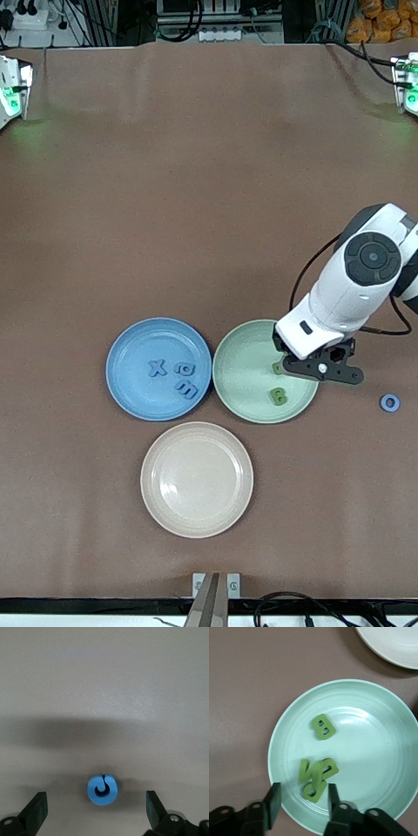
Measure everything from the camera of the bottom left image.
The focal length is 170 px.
1. I need the approach-axis distance from the fingertips to the round blue letter seen at (102,789). I need it in cm. Round it.
1
